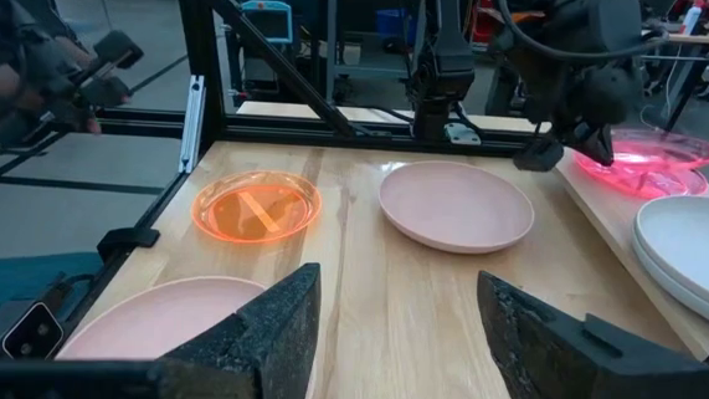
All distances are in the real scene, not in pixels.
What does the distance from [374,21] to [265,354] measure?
356.8cm

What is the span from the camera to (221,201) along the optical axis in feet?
1.676

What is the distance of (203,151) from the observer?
2.068 ft

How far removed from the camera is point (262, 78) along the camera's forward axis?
2535mm

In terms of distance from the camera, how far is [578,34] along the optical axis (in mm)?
386

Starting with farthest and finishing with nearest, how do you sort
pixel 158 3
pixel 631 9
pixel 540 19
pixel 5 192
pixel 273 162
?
pixel 158 3, pixel 5 192, pixel 273 162, pixel 540 19, pixel 631 9

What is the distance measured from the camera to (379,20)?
10.782 ft

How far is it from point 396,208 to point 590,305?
0.238 meters

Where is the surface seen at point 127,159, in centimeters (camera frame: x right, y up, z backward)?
(-129.2, 22.6, -227.9)

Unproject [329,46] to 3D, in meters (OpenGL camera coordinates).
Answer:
(-0.158, 0.960, -2.554)

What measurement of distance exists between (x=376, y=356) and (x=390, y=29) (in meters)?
3.390

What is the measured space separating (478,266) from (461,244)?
0.033 m

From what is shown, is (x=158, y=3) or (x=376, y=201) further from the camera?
(x=158, y=3)

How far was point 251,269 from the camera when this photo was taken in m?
0.416

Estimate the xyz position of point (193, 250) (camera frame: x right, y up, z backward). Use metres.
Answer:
(-0.176, -0.055, -0.435)

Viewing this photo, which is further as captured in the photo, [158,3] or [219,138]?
[158,3]

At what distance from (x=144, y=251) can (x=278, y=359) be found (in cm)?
41.9

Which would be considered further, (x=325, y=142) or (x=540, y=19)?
(x=325, y=142)

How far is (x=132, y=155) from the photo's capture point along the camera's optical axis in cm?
230.9

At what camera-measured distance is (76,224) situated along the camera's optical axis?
5.790 ft

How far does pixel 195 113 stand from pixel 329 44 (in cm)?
212.7

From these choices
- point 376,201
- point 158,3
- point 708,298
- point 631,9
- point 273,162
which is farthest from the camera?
point 158,3

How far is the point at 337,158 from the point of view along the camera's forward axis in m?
0.630
